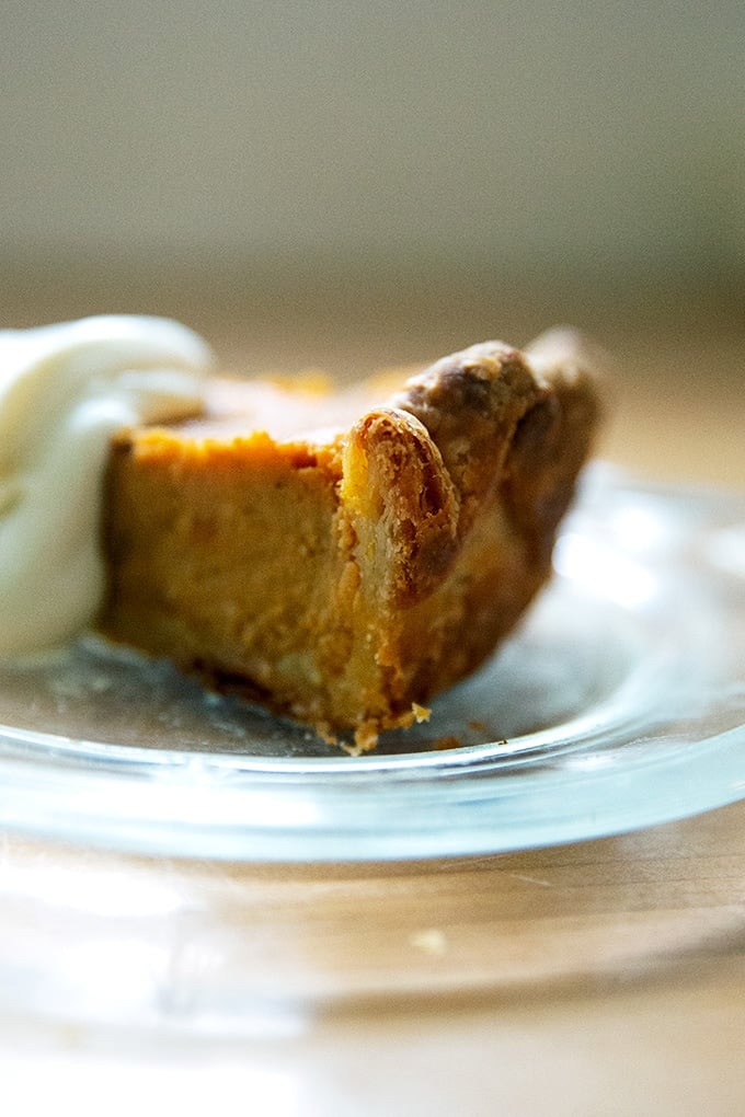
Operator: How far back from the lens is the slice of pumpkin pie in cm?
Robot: 30.4
